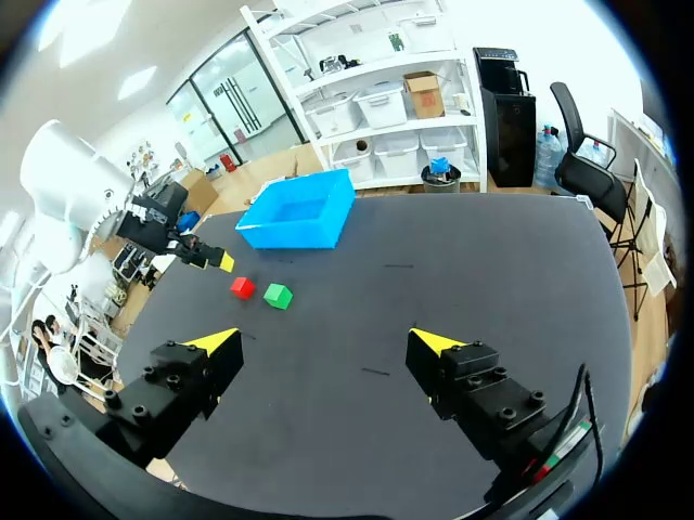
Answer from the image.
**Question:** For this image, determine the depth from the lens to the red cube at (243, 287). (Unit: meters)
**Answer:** Around 0.403 m.

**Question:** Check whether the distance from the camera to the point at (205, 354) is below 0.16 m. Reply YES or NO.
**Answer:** YES.

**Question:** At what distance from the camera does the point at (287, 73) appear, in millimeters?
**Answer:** Around 2485 mm.

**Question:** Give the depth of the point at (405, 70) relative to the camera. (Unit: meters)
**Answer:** Around 1.191 m.

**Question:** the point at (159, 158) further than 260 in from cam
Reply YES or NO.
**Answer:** NO.

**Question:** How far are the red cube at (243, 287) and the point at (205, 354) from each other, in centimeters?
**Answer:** Around 35.2 cm.

